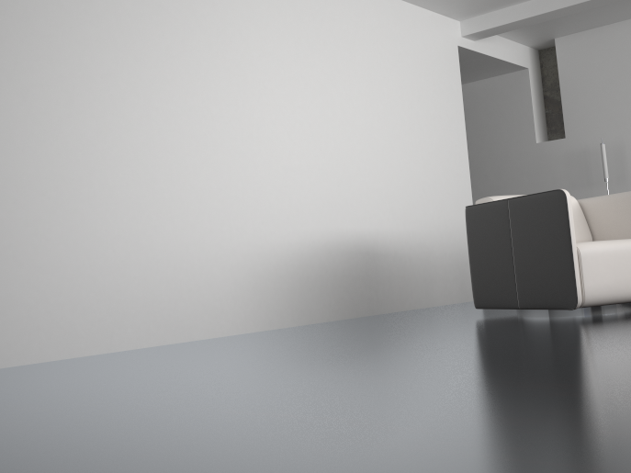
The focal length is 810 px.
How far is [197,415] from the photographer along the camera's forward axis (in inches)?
77.6

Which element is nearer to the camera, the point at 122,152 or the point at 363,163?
the point at 122,152

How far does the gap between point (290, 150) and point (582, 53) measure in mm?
3941

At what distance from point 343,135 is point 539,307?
2.08 metres

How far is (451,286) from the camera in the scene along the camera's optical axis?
6.68 m

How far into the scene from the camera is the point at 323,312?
5437 millimetres

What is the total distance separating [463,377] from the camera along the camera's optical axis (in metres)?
2.30

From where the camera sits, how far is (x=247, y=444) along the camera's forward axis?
158 cm

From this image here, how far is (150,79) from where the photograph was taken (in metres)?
4.49

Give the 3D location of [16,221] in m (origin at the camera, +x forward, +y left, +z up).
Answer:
(3.82, 1.41, 0.07)

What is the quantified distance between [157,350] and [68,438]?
232 cm

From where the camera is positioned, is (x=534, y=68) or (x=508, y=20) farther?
(x=534, y=68)

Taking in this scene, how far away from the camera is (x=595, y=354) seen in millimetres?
2574

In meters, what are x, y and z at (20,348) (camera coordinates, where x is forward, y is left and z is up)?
(3.79, 1.37, -0.52)

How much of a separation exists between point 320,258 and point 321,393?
3287 millimetres

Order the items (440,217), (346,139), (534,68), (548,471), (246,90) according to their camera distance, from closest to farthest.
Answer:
(548,471), (246,90), (346,139), (440,217), (534,68)

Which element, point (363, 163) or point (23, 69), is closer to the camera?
point (23, 69)

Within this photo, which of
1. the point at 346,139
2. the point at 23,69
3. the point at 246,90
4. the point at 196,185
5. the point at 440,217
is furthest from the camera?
the point at 440,217

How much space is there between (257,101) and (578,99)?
160 inches

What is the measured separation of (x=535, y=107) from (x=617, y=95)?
0.87 metres

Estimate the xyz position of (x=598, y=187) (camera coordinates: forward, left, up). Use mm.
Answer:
(7765, -2724, 471)

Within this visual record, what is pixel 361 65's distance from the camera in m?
6.01

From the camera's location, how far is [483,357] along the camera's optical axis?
8.94ft
